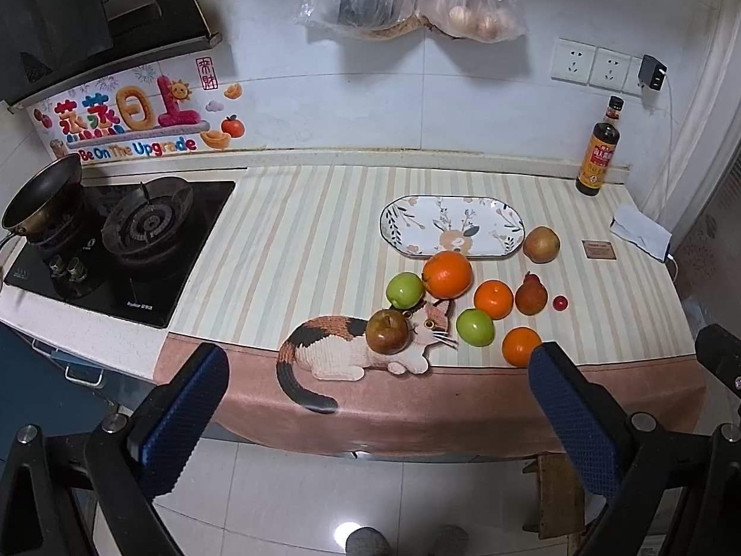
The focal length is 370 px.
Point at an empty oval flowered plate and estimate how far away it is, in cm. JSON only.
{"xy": [398, 222], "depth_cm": 71.4}
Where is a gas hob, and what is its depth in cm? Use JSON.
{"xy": [137, 228], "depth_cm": 71.2}
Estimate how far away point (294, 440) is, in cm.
57.5
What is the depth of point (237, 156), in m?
0.853
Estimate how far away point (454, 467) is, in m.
1.038
